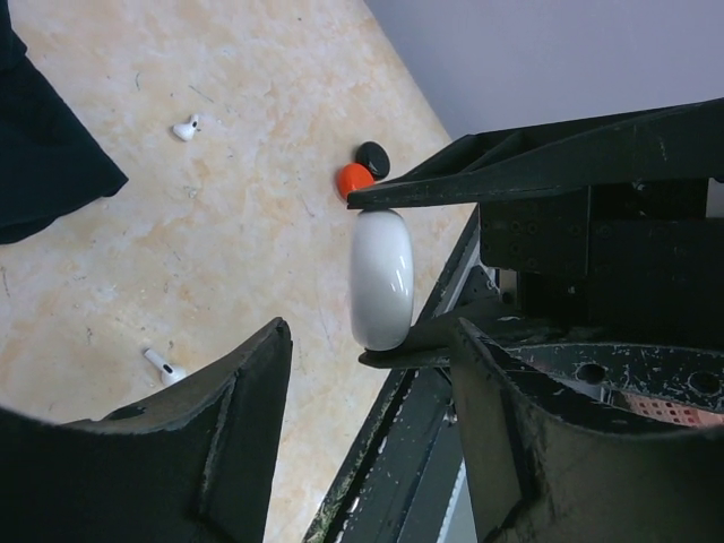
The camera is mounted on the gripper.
Q1. How far away does point (x=352, y=214) sit from the point where this was shot? Round it.
A1. 50 centimetres

Q2. Please compare point (x=296, y=437) and point (x=252, y=456) and say which is nearer to the camera.
A2. point (x=252, y=456)

Q3. Please verify whether the lens is less than 14 centimetres from point (x=156, y=239). (yes/no)
A3. no

Q4. Estimate the camera's range to point (x=408, y=436). Round it.
A4. 47 centimetres

Q5. What's the distance from my viewpoint to point (x=388, y=145)? Round it.
A5. 59 centimetres

Q6. Please estimate how far point (x=352, y=214) lies from point (x=156, y=239). Round it.
A6. 22 centimetres

